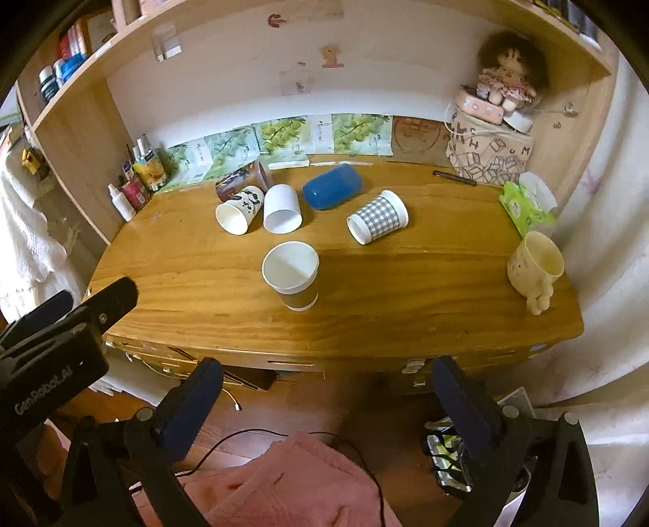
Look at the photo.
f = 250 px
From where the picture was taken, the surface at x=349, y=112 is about 51.8 cm away.
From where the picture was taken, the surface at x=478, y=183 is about 50.7 cm away.
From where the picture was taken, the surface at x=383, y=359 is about 32.9 cm away.
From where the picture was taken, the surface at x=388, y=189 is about 50.2 cm away.
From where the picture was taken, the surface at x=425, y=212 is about 46.0 cm away.
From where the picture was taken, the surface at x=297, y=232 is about 45.0 cm away.
